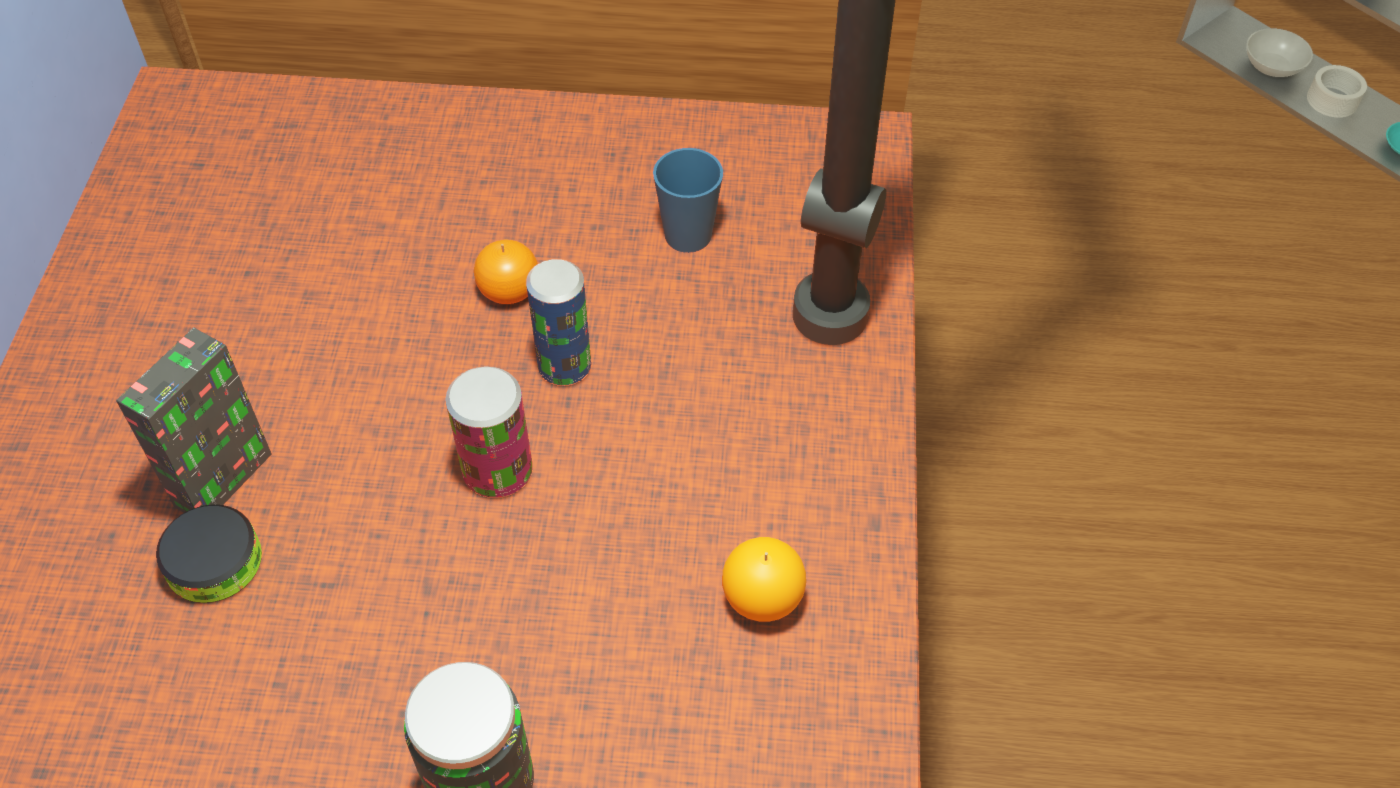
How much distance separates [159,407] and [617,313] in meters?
0.47

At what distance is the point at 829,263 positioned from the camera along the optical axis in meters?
1.35

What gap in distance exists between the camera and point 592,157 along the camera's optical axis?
5.205 feet

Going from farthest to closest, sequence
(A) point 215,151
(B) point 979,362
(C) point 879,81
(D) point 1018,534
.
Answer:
(B) point 979,362 → (D) point 1018,534 → (A) point 215,151 → (C) point 879,81

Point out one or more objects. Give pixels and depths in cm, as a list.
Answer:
- can (490, 431): 122.9 cm
- box (196, 423): 122.3 cm

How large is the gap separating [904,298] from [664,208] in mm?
265

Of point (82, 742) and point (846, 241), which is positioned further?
point (846, 241)

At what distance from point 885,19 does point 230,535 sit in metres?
0.71

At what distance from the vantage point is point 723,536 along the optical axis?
129.6 cm

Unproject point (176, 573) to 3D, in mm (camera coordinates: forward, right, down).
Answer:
(1230, -454, 156)

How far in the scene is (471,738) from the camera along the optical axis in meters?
1.03

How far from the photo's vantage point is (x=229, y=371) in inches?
48.49

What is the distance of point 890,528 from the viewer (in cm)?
130.3

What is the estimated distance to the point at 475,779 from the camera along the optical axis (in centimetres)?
104.3

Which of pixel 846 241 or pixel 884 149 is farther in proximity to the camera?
pixel 884 149

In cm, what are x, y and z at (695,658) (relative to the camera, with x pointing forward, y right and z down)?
(122.4, -0.4, 22.8)

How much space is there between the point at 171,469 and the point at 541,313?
1.150ft

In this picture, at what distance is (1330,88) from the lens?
280.6 cm
